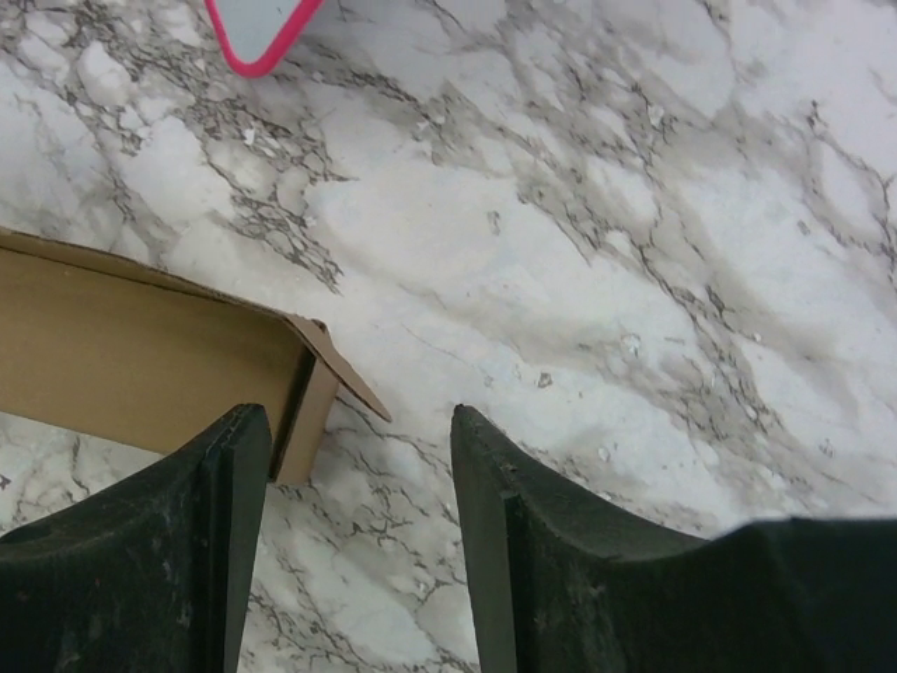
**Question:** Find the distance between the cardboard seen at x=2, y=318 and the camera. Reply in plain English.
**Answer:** As far as I can tell, the cardboard seen at x=2, y=318 is 18.3 cm from the camera.

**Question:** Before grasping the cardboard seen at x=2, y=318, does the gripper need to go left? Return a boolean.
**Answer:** True

